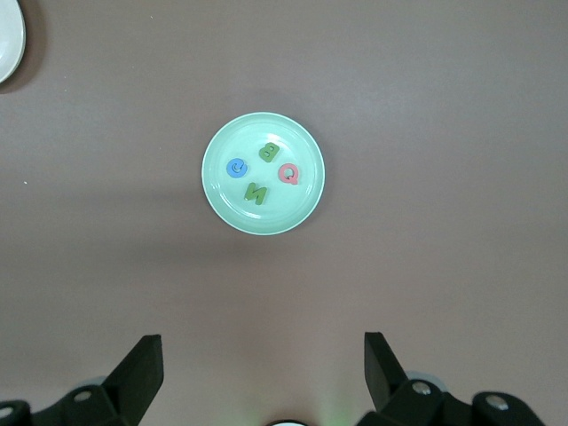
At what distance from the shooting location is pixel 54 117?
1.850ft

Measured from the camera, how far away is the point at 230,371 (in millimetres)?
659

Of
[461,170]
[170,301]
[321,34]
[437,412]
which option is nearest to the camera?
[437,412]

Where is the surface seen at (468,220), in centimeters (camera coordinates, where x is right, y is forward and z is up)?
(31.4, 58.9, -1.1)

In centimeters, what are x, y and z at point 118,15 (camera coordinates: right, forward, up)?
(-26.1, 53.0, 31.0)

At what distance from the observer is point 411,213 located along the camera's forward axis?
589mm

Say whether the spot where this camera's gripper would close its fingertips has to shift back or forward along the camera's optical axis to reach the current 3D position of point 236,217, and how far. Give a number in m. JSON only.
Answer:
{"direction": "forward", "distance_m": 0.416}

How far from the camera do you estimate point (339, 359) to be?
650 mm

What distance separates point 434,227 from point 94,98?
60.9 cm

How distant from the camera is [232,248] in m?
0.607

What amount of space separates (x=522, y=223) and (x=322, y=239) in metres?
0.346

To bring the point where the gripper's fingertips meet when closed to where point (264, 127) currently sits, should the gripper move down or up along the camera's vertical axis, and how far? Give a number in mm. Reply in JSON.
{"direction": "up", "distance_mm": 201}

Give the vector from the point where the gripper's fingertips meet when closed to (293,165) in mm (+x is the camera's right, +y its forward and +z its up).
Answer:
(23, 405, 141)

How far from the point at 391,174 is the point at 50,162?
0.580 metres

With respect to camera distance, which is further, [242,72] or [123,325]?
[123,325]

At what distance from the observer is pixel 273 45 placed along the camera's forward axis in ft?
1.758

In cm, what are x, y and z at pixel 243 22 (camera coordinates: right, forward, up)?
(-6.6, 52.9, 29.8)

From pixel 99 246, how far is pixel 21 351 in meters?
0.274

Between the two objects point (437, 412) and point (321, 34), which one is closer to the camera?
point (437, 412)

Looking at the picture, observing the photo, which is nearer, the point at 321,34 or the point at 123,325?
the point at 321,34

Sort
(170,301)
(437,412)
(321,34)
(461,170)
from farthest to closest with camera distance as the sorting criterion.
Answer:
(170,301), (461,170), (321,34), (437,412)

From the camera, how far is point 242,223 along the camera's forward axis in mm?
579

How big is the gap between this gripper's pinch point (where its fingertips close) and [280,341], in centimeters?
51.2

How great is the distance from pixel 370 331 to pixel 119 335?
1.553 ft

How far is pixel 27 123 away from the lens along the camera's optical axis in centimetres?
56.7

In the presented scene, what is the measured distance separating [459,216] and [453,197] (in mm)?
36

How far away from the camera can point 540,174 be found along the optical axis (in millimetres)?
570
